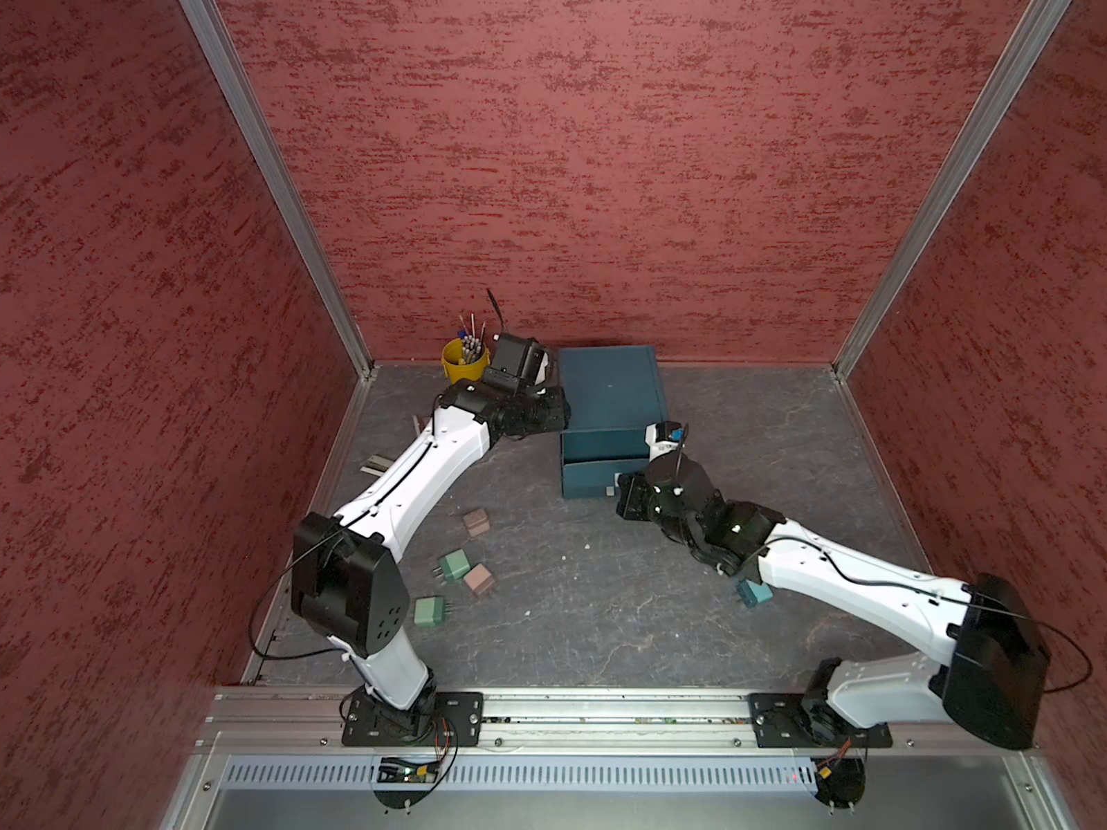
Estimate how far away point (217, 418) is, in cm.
77.1
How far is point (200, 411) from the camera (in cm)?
73.7
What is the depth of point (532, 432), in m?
0.764
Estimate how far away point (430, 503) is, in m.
0.526
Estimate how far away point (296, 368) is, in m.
0.985
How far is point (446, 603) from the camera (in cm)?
86.7
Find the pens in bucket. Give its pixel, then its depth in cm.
(470, 333), 112.2 cm
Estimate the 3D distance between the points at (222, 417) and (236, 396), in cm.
4.5
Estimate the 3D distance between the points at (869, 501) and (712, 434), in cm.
33.3
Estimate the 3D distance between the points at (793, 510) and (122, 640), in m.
1.055
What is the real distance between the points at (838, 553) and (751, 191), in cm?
69.4
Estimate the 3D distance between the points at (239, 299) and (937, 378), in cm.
124.7
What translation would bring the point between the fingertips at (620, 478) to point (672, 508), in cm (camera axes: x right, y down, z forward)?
4.7, 0.9, -20.0
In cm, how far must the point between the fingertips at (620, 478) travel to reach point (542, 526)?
24.0
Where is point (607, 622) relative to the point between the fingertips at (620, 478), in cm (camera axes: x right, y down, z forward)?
-1.9, 25.0, 4.7
